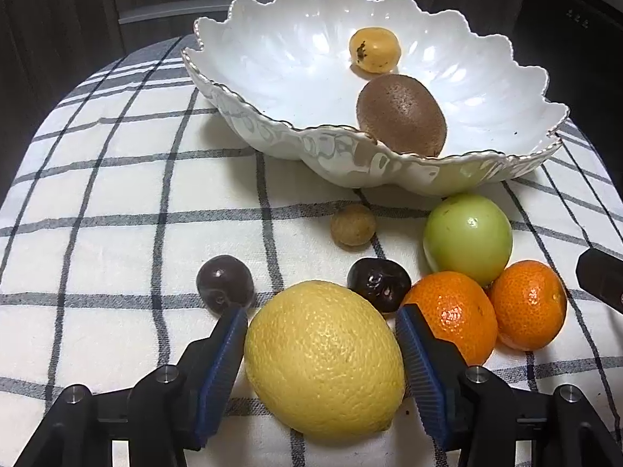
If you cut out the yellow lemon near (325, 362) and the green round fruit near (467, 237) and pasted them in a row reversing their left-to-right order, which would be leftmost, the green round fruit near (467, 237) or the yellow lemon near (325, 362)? The green round fruit
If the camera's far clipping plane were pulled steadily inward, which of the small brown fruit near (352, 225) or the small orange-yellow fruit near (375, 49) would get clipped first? The small orange-yellow fruit
